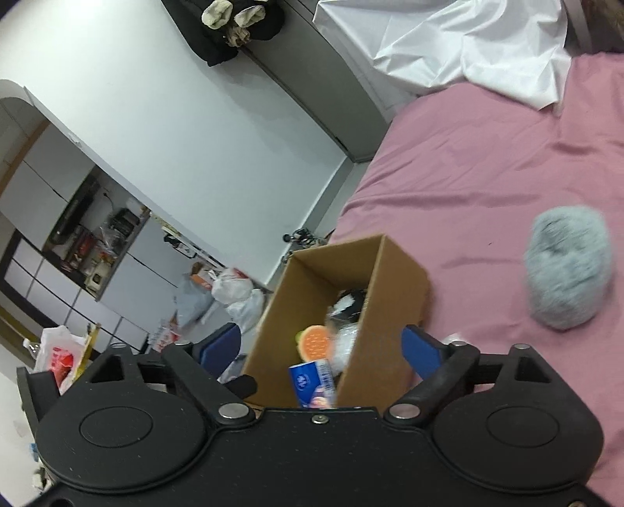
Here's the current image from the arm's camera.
(1) please estimate depth for point x=500, y=189
Solution: 0.281 metres
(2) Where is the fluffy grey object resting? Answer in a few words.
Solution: On the pink sheet
(3) Would you say point x=385, y=313 sits under 0.38 metres away from the camera? Answer yes or no.
Solution: yes
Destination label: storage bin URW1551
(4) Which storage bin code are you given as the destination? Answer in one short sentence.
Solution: The destination is storage bin URW1551.
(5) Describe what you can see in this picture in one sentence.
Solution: A tilted indoor view shows my black gripper with blue pads in front of an open cardboard box of small items, beside a pink-covered surface with a fluffy grey object, with plastic bags and kitchen cabinets in the background.
(6) What is the distance between the camera and point x=514, y=326?
Solution: 0.200 metres
(7) If you measured from the camera, would point x=537, y=112 or the grey fluffy ball at x=568, y=269 be closer?
Solution: the grey fluffy ball at x=568, y=269
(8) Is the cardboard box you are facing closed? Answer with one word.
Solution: No
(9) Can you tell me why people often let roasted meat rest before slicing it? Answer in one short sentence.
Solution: Resting helps the meat keep more of its juices when it is cut.
